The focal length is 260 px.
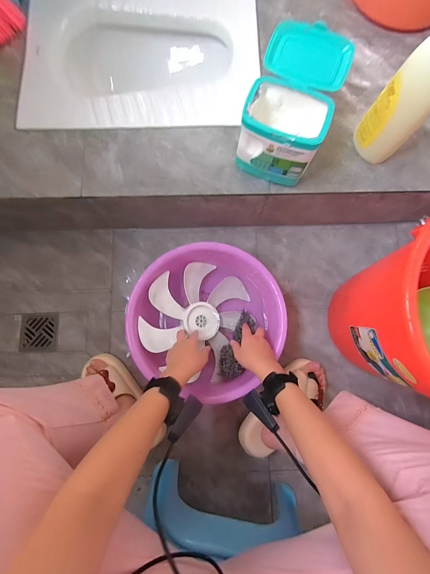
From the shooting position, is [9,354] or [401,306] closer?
[401,306]

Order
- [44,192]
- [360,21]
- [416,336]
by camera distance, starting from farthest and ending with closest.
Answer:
1. [360,21]
2. [44,192]
3. [416,336]

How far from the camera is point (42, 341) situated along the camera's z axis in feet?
2.269

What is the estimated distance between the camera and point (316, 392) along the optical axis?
57.6 cm

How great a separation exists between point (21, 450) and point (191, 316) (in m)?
0.397

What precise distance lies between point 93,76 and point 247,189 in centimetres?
54.5

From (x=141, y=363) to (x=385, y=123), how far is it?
0.664 m

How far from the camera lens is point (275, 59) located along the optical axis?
459 millimetres

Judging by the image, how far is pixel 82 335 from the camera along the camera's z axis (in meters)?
0.688

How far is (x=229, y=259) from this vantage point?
67.7cm

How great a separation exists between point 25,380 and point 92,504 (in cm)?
53.7

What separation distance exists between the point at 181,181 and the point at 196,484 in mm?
696

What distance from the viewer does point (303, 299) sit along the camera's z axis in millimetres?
711

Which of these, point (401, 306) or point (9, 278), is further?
point (9, 278)

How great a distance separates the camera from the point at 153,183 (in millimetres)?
559

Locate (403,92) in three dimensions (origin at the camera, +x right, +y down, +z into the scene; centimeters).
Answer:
(31.2, -32.2, 43.8)

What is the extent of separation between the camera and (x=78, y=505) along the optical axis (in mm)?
251

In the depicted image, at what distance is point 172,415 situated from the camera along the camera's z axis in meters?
0.416

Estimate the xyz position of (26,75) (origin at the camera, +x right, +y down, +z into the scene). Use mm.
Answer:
(-414, -462, 580)

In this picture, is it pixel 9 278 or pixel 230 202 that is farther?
pixel 9 278

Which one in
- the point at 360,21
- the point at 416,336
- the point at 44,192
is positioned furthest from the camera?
the point at 360,21

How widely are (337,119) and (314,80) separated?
0.162m

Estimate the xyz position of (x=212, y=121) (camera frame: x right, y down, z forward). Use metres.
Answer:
(-0.005, -0.378, 0.603)
